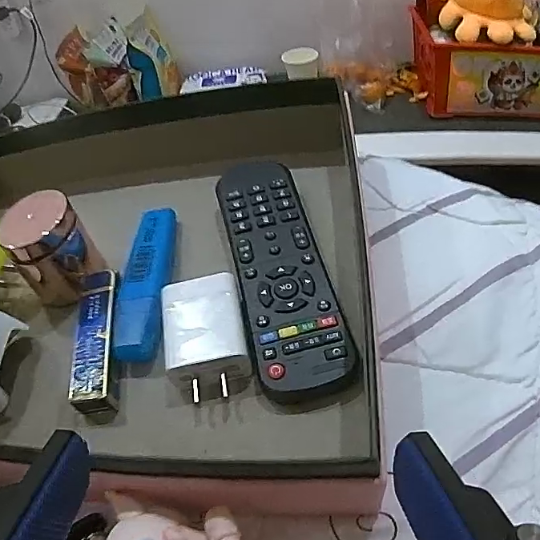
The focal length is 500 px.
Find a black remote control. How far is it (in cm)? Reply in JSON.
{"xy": [298, 332], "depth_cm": 21.9}
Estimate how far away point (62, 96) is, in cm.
111.0
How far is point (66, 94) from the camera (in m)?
1.107
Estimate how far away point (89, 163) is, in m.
0.332
